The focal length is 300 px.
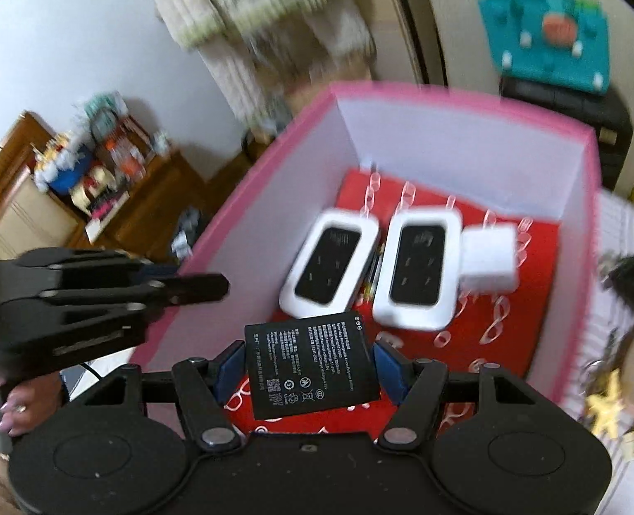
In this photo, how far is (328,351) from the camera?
0.427 ft

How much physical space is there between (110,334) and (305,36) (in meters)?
1.337

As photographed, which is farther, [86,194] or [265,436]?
[86,194]

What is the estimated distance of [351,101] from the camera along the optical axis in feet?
0.796

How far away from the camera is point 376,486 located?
0.042 m

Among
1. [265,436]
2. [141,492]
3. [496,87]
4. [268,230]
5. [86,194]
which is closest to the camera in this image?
[141,492]

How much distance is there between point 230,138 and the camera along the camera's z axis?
1512 millimetres

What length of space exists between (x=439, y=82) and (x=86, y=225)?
5.028ft

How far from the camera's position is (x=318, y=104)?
0.232 metres

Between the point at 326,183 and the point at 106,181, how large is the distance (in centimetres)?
108.5

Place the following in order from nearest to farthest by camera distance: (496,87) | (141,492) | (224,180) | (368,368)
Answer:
1. (141,492)
2. (368,368)
3. (496,87)
4. (224,180)

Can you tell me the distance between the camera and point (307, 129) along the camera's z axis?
0.230 metres

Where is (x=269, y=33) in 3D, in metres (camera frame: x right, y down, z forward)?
(-0.204, -1.017, 1.107)

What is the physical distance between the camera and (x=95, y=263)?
0.499 ft

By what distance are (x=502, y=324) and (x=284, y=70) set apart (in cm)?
148.4

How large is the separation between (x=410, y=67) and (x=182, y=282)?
1.194 m

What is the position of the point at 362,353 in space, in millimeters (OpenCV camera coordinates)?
(20, 41, 129)

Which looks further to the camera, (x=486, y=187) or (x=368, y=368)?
(x=486, y=187)

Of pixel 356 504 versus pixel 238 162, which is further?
pixel 238 162

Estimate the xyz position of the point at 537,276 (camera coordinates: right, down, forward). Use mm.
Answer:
(160, 11, 180)

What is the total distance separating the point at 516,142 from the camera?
17.9 cm

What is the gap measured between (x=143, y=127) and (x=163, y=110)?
12.0 cm

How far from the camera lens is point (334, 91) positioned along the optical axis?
239mm
